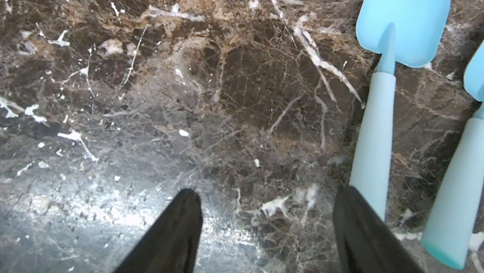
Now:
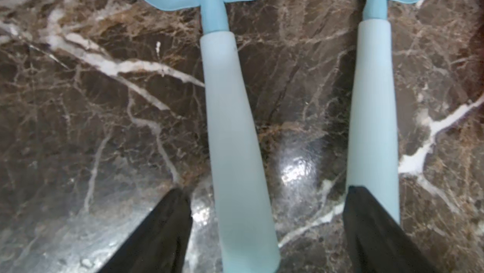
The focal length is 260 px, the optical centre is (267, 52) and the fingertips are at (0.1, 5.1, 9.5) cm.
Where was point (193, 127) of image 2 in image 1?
[344, 121]
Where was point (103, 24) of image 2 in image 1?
[323, 35]
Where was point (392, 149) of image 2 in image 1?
[471, 217]
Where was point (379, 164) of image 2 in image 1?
[457, 223]
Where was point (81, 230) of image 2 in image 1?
[263, 141]
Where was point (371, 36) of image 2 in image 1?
[479, 130]
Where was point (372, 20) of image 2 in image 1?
[482, 120]
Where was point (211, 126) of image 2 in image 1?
[364, 127]
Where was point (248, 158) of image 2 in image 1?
[384, 159]
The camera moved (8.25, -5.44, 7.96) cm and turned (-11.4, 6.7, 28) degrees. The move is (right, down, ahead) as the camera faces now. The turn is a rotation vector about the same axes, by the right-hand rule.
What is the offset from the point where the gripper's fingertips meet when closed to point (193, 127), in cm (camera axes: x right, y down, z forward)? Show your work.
Same point in image 1: (344, 121)
Lens distortion: small
Corrected for the turn = (344, 121) rotated by (11.4, -6.7, -28) degrees = (322, 34)
Disparity in x = 322 - 193 = 129 px
Pixels from centre = 322 - 267 = 55 px
Depth = (focal length · move right - pixels from centre · move ahead) / disparity = (260 · 8.25 - 55 · 7.96) / 129 = (2145 - 437.8) / 129 = 1707.2 / 129 = 13.2 cm
Right of the camera ≈ -3.8 cm
Down from the camera ≈ 3.6 cm
From the fingertips = (right, down, depth) - fingertips = (-3.8, 3.6, 13.2) - (0.1, 5.1, 9.5) = (-3.9, -1.5, 3.7) cm
Would closing now pinch that exact spot? no
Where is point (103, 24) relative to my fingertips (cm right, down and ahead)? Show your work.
Same point in image 1: (323, 35)
Lens distortion: small
Corrected for the turn = (323, 35) rotated by (11.4, -6.7, -28) degrees = (267, -34)
Disparity in x = 267 - 103 = 164 px
Pixels from centre = 267 - 267 = 0 px
Depth = (focal length · move right - pixels from centre · move ahead) / disparity = (260 · 8.25 - 0 · 7.96) / 164 = (2145 - 0) / 164 = 2145 / 164 = 13.1 cm
Right of the camera = (x - centre x) · depth / focal length = (103 - 267) · 13.1 / 260 = -8.3 cm
Down from the camera = (y - centre y) · depth / focal length = (24 - 52) · 13.1 / 260 = -1.4 cm
From the fingertips = (right, down, depth) - fingertips = (-8.3, -1.4, 13.1) - (0.1, 5.1, 9.5) = (-8.4, -6.5, 3.6) cm
Would closing now pinch that exact spot? no
